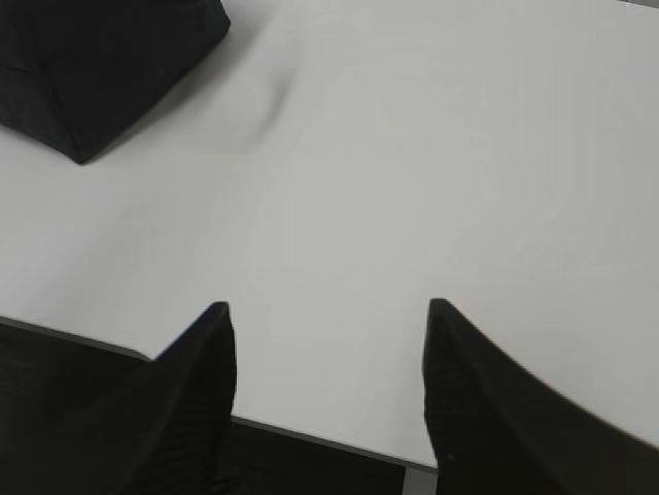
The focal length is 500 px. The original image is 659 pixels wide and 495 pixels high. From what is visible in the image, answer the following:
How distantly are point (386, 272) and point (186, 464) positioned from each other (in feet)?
1.007

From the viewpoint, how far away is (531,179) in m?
0.445

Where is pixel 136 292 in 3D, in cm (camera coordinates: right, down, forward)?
(-13.9, 4.5, 36.2)

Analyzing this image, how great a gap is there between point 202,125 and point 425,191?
0.680 feet

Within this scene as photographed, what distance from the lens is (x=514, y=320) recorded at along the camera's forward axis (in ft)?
1.211

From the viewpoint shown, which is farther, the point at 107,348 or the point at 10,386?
the point at 10,386

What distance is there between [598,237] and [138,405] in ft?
1.374

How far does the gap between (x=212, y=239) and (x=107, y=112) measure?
0.140 metres

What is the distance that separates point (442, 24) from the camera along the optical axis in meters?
0.565

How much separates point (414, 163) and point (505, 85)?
0.491ft

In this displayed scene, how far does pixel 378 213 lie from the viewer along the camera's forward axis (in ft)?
1.358

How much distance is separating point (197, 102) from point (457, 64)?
0.878ft

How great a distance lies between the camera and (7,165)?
41.5cm

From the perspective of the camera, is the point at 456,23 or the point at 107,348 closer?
the point at 107,348

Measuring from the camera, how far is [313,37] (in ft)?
1.760

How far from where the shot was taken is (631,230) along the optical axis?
1.382ft

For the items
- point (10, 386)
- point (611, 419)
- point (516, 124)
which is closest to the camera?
point (611, 419)

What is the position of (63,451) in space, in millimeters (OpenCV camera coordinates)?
(-34, 28, 65)

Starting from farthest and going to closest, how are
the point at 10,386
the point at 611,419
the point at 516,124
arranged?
the point at 10,386
the point at 516,124
the point at 611,419

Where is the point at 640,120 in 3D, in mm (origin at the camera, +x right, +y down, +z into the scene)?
(301, -106, 497)

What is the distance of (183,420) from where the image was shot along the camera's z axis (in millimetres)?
82

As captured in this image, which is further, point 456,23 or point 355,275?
point 456,23

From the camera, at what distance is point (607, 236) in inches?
16.39
